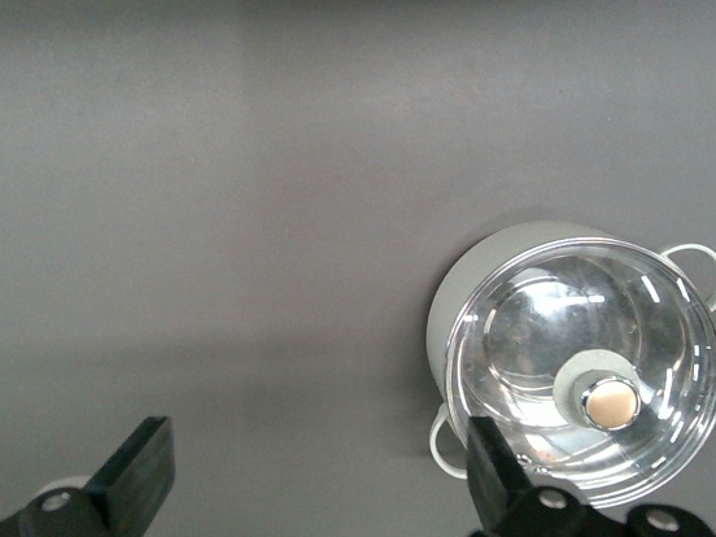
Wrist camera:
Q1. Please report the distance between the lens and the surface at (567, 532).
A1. Maybe 3.8 inches.

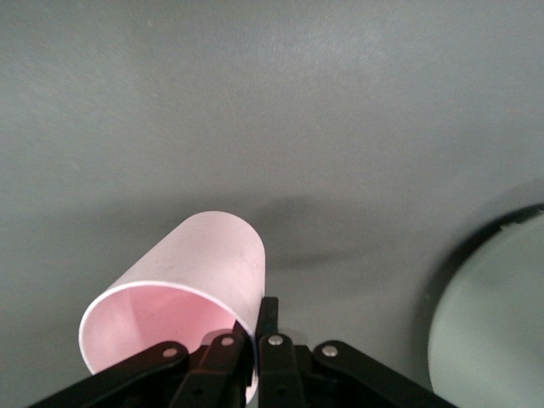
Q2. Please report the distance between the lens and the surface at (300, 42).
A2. Maybe 9.1 inches.

